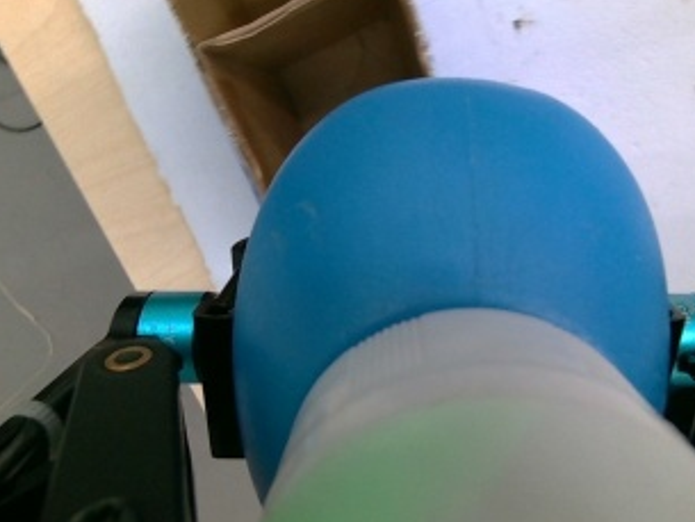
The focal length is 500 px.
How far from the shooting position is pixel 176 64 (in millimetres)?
391

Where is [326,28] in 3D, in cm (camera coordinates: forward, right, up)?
(30.5, -1.2, 14.4)

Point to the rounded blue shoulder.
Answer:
[459,258]

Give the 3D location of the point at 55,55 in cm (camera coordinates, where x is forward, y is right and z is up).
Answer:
(40.2, -23.2, 16.4)

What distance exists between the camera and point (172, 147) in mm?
409

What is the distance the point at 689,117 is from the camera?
0.358 metres

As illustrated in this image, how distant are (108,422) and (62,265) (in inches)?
51.49

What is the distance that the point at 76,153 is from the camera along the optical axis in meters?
0.424

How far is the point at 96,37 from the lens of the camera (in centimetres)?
39.3

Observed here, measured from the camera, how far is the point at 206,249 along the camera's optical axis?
1.407 feet

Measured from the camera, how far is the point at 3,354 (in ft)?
4.241

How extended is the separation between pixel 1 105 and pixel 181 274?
3.237ft

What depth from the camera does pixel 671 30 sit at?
1.128 feet

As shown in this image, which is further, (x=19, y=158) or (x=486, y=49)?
(x=19, y=158)

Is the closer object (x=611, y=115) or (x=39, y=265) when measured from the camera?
(x=611, y=115)

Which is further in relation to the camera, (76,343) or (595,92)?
(76,343)

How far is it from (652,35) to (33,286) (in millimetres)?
1342

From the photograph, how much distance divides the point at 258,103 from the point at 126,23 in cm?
18.0
